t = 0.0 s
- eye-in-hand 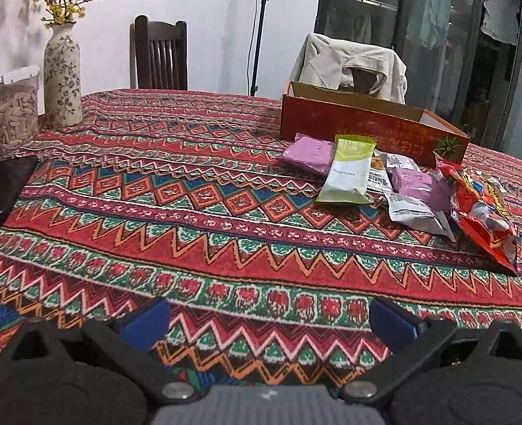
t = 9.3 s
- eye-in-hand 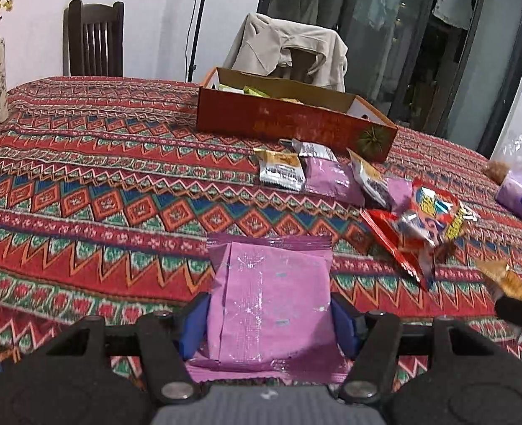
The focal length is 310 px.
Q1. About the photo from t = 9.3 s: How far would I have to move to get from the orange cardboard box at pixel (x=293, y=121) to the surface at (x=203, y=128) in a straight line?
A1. Approximately 137 mm.

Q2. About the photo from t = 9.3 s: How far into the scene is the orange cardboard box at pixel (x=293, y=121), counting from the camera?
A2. Approximately 461 mm.

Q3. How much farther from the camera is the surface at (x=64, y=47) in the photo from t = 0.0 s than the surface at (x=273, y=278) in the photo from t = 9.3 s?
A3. 254 mm.

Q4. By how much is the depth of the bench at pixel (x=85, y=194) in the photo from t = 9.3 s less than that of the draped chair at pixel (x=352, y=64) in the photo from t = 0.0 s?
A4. 976 mm.

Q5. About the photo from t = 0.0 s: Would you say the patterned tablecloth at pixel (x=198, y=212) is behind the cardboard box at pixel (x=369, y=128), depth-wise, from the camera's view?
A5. No.

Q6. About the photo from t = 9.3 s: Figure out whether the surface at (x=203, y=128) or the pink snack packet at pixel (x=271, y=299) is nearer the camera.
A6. The pink snack packet at pixel (x=271, y=299).

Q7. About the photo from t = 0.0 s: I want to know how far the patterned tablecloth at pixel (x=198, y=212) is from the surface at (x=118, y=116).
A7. Approximately 384 mm.

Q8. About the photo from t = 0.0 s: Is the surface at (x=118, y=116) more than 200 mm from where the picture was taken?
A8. Yes.

